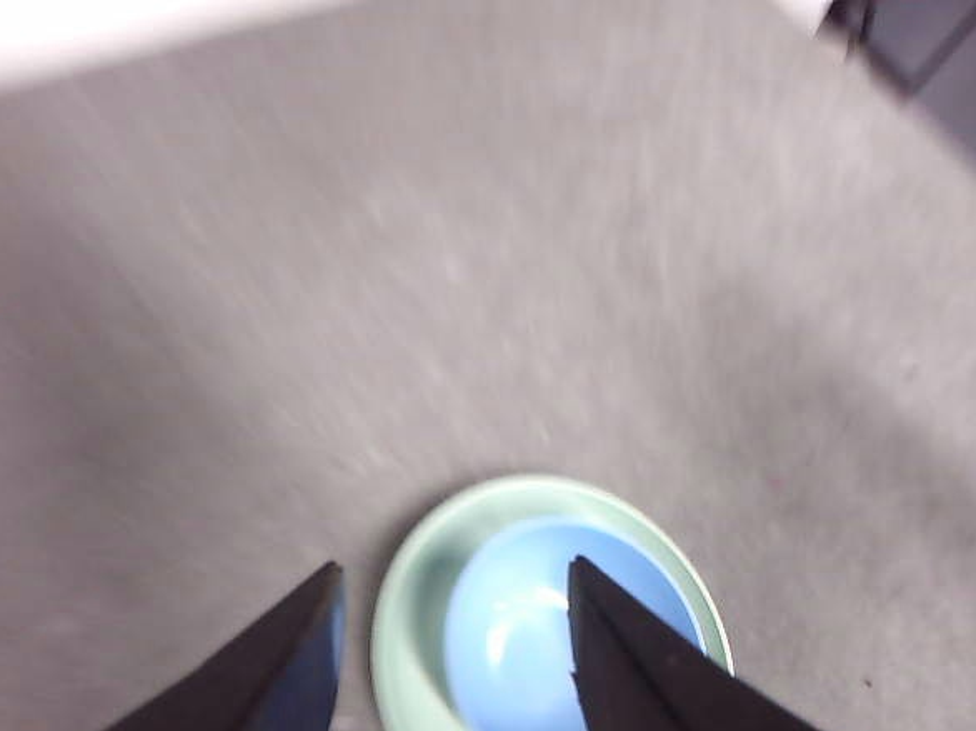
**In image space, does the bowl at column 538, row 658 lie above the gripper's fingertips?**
No

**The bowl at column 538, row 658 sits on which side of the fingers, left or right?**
Right

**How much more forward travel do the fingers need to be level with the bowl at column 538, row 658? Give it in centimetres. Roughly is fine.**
24 cm

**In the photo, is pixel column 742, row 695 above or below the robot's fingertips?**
Below

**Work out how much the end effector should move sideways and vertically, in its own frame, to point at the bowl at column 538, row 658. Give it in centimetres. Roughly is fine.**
4 cm right; 21 cm down

